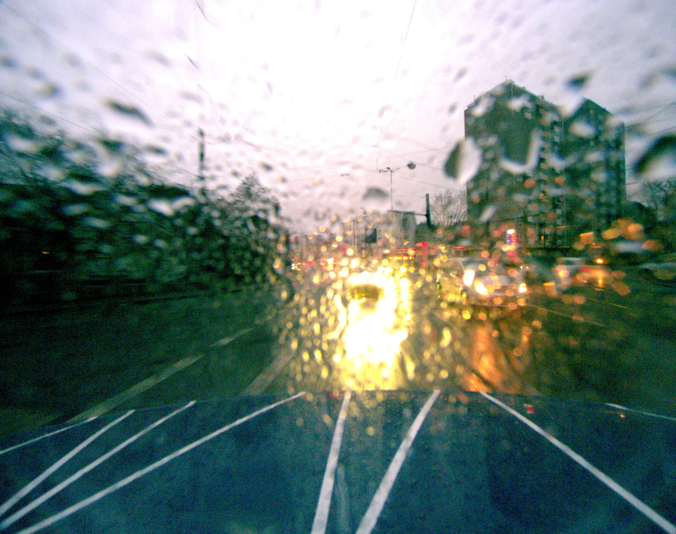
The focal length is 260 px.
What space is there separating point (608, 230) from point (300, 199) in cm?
9331

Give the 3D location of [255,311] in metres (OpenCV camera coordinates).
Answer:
(-2.82, 1.54, 9.22)

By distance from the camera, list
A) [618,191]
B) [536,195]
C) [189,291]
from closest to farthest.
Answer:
[189,291] < [536,195] < [618,191]

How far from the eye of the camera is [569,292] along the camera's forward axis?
38.7 ft

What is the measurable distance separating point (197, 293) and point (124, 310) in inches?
163

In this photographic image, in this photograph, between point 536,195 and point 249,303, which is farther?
point 536,195

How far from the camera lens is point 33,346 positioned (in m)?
6.07

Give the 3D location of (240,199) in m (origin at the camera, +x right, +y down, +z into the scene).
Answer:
(-7.39, -5.20, 20.25)

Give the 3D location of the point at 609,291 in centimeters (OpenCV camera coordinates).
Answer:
(1262, 113, 1153)

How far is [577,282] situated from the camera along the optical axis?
14.2 metres

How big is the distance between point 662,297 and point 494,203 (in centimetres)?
6215

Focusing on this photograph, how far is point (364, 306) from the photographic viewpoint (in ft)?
41.8

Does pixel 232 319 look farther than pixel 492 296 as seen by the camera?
Yes

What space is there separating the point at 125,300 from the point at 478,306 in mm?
15335

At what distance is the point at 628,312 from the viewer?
23.7 ft

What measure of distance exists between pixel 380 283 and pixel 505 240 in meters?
61.8

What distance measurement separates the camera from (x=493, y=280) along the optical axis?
25.0 ft

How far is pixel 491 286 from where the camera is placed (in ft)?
25.1

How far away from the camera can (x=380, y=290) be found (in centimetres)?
1281

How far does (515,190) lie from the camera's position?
2289 inches

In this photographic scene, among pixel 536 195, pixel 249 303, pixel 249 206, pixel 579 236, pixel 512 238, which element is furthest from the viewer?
pixel 579 236

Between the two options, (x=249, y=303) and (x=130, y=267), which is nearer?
(x=249, y=303)

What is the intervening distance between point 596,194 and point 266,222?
8786 centimetres
